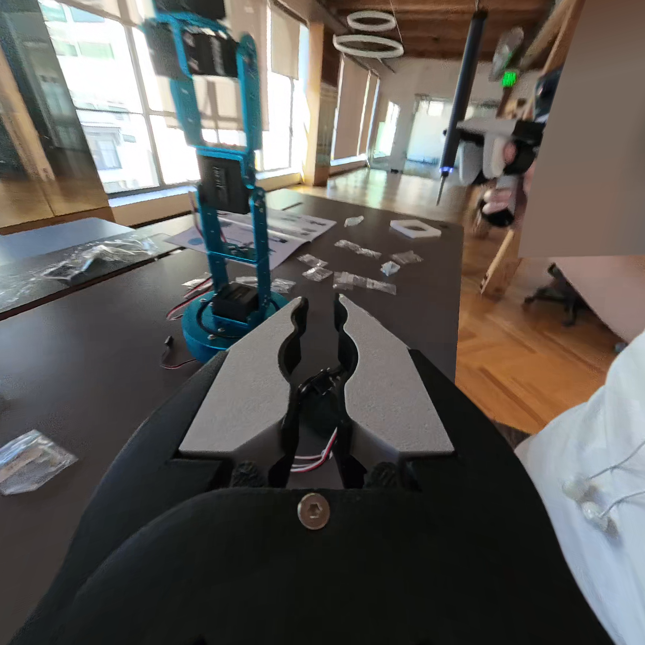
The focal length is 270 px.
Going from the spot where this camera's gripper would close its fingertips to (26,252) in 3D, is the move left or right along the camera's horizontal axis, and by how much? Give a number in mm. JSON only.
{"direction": "left", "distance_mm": 1442}

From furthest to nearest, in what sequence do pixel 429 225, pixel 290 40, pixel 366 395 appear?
pixel 290 40 → pixel 429 225 → pixel 366 395

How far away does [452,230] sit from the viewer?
933 millimetres

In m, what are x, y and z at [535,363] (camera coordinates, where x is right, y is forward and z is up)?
(1.603, 2.038, -0.307)

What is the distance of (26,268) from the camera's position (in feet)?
1.53

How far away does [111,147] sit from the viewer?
10.264ft

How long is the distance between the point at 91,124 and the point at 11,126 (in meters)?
1.20

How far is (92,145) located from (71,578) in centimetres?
431.1

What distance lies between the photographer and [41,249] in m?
1.36

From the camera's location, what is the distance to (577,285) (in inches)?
14.56

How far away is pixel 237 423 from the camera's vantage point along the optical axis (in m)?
0.07

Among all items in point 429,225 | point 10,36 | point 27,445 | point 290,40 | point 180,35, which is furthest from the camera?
point 290,40

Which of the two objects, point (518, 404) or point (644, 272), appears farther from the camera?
point (518, 404)

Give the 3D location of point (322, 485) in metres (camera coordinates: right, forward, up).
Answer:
(0.000, 0.238, -0.143)

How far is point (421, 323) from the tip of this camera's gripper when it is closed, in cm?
34.8

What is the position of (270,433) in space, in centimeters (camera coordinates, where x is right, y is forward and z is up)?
(-1.3, 6.9, -2.8)

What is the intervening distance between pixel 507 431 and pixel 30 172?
379.2 centimetres

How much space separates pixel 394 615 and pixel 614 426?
0.963 ft

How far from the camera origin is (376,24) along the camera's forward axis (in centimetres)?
360.9

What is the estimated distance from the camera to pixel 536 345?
221.7 cm

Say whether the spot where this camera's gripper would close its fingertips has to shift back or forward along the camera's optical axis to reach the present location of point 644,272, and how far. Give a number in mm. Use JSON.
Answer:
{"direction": "forward", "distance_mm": 159}

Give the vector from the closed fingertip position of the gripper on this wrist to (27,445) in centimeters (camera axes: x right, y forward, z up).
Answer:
(-26.0, 8.7, -12.3)

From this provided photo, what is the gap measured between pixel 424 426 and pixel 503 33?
7970mm

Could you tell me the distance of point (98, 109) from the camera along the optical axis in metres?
2.90

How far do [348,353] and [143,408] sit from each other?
0.28m

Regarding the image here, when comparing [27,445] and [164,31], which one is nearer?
[164,31]

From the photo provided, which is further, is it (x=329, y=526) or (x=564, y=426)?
(x=564, y=426)
